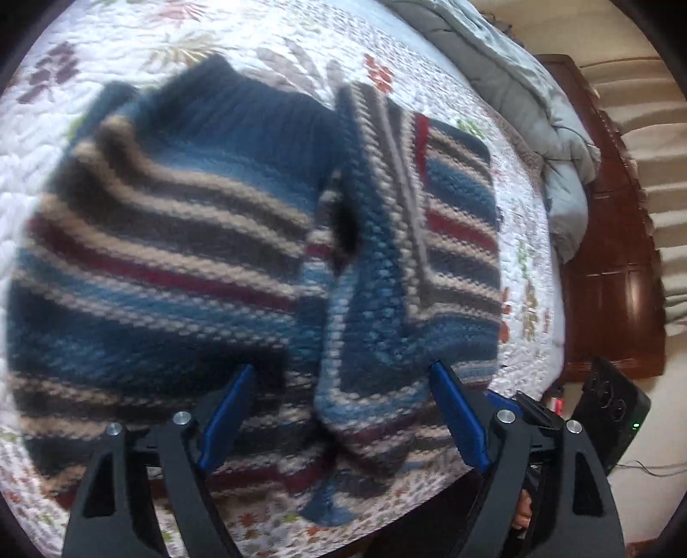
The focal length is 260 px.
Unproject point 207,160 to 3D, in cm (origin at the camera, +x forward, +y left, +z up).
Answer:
(10.8, 6.8, 6.6)

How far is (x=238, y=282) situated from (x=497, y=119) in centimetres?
78.4

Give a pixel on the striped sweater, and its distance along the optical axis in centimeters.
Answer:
(172, 258), 9.4 centimeters

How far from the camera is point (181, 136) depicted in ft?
0.33

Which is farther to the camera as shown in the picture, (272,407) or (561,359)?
(561,359)

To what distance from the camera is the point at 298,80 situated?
180 millimetres

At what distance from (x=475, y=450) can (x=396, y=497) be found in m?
0.22

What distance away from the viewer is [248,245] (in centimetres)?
11.4

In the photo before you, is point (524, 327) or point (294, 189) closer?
point (294, 189)

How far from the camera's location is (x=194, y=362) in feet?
0.32

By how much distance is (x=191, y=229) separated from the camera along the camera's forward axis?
0.10 metres

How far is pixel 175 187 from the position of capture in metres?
0.10

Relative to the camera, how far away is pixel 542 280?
52.2 centimetres

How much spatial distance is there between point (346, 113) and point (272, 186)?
2.24 inches

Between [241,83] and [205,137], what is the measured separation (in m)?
0.05

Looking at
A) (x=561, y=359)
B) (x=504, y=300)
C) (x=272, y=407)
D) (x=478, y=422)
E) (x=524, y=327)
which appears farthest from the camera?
(x=561, y=359)

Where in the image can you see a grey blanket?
(537, 107)

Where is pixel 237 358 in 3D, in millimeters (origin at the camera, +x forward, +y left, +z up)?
(110, 48, -30)

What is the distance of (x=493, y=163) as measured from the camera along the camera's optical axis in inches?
17.25
